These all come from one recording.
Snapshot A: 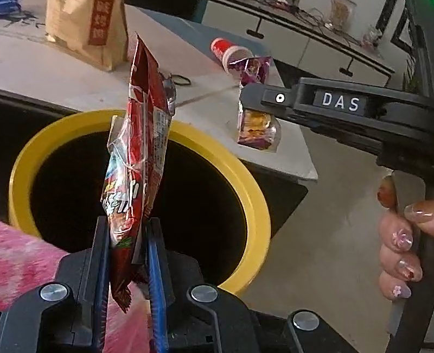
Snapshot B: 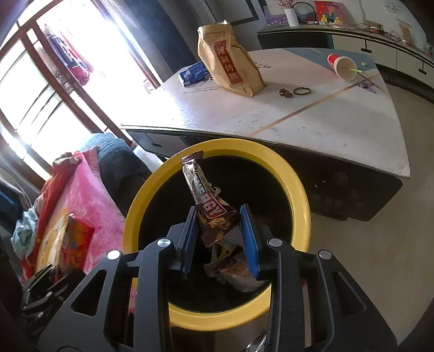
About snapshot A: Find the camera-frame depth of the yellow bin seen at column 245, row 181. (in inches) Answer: Approximately 15.6 inches.
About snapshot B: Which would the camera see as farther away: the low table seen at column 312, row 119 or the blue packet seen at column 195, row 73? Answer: The blue packet.
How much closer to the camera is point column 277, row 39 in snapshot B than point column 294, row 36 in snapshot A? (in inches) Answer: 26.8 inches.
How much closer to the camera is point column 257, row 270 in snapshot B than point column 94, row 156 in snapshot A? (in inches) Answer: 12.9 inches.
